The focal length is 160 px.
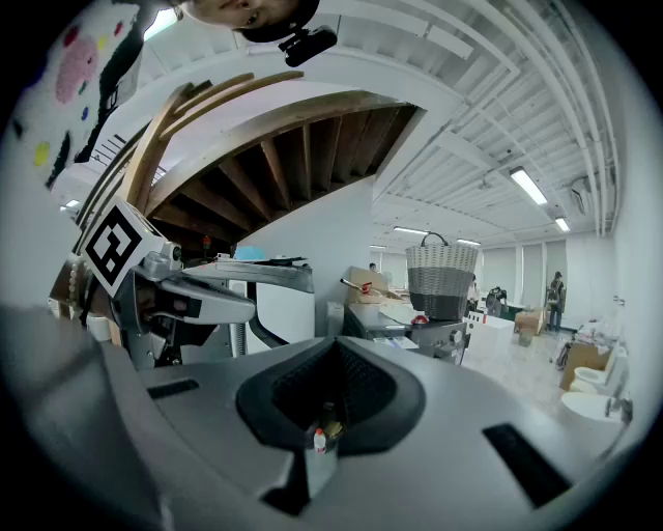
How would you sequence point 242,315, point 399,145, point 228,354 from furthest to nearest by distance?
point 399,145
point 228,354
point 242,315

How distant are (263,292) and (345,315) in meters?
0.64

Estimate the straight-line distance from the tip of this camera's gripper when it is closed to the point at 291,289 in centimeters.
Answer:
57.7

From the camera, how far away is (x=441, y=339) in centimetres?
62.0

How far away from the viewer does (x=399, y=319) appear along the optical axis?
72.1cm

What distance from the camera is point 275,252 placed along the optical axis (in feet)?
6.19

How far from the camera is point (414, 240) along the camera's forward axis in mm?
5073

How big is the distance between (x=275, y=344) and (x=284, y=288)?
244mm

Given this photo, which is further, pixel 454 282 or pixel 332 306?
pixel 332 306

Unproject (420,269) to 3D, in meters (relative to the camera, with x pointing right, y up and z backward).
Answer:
(0.483, -0.037, -0.824)

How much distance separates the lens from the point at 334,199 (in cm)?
201.2

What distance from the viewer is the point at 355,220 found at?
6.908 feet

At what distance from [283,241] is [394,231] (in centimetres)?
379.8

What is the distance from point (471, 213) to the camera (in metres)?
2.92

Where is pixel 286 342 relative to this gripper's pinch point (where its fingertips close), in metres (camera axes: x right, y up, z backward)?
(-0.204, -0.294, -0.507)

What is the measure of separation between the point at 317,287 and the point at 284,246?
0.68 metres

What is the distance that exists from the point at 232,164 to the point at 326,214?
131.6 cm

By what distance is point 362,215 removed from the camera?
212.7 cm

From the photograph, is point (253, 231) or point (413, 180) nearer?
point (253, 231)

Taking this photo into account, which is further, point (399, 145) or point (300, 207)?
point (300, 207)

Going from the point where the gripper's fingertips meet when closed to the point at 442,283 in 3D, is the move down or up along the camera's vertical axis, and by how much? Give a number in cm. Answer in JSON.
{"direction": "down", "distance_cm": 5.9}

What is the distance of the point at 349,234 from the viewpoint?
82.44 inches

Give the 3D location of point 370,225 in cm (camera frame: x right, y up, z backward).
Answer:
(50.5, 53.2, -217.6)

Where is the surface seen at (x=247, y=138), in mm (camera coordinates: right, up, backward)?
(-486, 684, -656)

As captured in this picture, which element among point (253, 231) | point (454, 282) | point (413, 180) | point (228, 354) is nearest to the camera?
point (228, 354)

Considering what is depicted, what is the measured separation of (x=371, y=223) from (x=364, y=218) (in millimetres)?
136

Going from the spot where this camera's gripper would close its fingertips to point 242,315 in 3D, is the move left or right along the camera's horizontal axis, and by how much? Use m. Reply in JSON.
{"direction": "left", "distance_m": 0.097}
